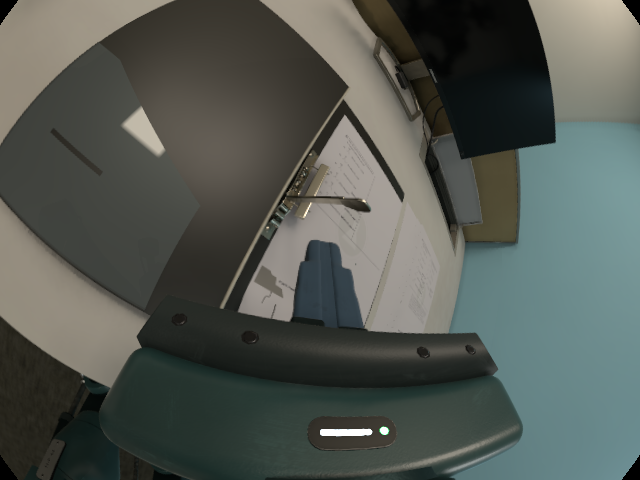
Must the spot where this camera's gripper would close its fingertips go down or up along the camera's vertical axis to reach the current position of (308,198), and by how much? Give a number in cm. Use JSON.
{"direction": "up", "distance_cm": 4.5}

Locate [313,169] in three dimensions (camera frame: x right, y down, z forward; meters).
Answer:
(-0.008, -0.082, 0.261)

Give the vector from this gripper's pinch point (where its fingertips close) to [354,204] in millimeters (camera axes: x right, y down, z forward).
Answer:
(23, -34, 8)

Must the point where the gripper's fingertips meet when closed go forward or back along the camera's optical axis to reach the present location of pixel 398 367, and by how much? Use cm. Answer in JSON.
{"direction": "back", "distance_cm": 9.8}

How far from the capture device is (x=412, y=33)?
30.6cm

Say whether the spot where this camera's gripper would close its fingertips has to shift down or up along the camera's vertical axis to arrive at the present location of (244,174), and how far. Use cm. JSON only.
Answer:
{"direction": "up", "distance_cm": 6.4}

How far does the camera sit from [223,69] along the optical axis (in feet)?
0.535

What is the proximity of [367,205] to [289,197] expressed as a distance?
93 millimetres

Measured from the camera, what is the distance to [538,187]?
0.835m

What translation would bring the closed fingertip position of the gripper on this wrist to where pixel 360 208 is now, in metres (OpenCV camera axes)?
(0.028, -0.032, 0.009)

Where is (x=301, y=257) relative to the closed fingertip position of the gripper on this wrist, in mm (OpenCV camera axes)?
(-21, 9, 97)

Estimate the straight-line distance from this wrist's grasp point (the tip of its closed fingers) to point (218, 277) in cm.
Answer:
8.2

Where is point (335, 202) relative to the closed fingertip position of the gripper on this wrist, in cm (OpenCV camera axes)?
(1.1, -3.8, 2.4)

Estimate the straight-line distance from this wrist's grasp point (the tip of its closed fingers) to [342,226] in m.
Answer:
0.151

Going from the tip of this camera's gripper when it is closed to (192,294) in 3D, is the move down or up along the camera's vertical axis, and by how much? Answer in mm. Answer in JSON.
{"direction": "down", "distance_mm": 31}

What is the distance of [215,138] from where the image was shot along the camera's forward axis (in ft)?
0.537

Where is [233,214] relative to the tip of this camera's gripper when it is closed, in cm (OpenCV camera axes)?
(-7.0, -3.0, 2.3)

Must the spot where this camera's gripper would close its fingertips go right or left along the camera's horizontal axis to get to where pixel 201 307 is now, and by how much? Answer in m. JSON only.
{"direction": "left", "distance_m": 0.035}
